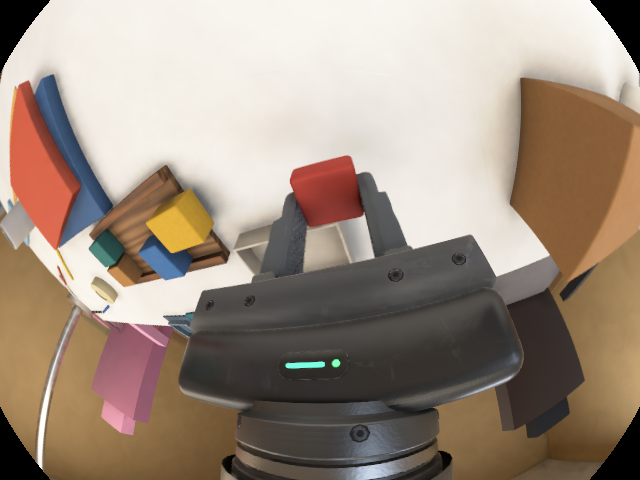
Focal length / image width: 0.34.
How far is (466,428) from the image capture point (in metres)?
1.941

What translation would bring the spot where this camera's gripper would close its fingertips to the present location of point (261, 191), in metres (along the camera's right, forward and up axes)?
(-0.066, 0.058, 0.016)

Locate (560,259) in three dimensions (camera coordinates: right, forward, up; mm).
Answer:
(238, 119, -19)

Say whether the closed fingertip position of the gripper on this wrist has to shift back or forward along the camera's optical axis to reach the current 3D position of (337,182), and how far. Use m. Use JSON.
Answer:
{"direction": "back", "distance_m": 0.026}

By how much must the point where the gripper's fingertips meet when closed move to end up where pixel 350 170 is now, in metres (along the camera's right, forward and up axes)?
(0.010, -0.032, 0.007)

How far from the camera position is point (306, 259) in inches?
10.70

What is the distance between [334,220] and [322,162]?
1.54 inches

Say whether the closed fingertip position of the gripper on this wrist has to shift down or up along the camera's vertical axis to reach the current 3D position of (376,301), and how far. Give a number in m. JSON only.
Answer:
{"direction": "down", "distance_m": 0.050}

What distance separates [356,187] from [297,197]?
0.121ft

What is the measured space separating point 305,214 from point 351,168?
0.142 ft

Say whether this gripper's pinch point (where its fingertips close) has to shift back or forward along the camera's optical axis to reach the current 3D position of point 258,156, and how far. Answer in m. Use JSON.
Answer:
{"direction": "forward", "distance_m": 0.032}

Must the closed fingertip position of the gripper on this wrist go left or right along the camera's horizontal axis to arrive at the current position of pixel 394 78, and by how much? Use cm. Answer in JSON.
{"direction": "right", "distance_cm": 5.1}

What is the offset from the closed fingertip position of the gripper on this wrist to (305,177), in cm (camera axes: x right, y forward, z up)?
(-1.6, -2.7, 0.4)

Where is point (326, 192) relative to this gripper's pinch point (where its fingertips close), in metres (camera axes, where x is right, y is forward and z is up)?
(-0.004, -0.021, -0.004)

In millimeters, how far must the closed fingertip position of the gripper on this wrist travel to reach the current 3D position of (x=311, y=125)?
66

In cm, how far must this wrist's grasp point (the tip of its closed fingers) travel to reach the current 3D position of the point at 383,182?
7.6

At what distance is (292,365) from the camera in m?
0.050

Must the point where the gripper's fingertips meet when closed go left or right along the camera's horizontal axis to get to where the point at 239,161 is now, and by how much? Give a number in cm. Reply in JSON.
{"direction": "left", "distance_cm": 8.3}

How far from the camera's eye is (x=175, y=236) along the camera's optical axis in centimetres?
19.2

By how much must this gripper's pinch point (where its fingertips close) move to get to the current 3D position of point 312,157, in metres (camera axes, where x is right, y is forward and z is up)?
(-0.014, 0.033, 0.041)
